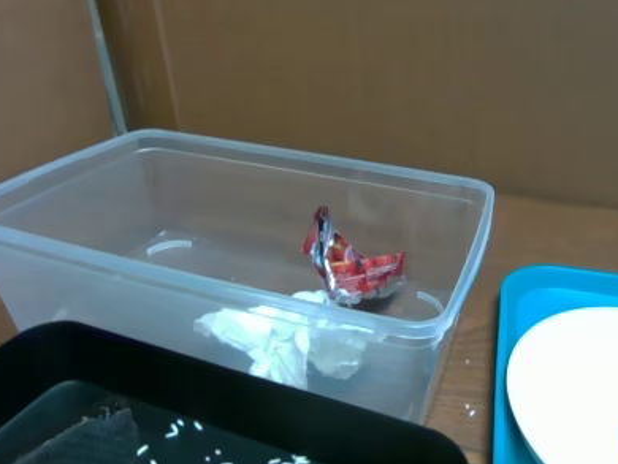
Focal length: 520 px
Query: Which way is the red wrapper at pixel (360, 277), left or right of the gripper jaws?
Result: Should be left.
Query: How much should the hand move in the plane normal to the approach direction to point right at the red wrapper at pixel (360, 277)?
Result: The gripper should go 0.016 m to the left and 0.099 m down.
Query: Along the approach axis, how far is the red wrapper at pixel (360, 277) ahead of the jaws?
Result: It's 0.229 m.
